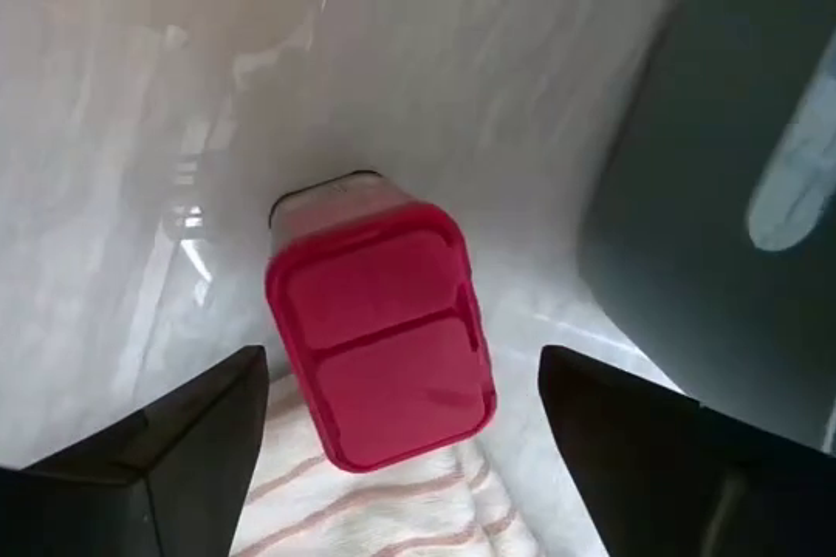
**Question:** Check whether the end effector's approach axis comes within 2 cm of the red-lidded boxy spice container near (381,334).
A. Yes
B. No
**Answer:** A.

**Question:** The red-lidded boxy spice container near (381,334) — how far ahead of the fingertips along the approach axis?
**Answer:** 0.7 cm

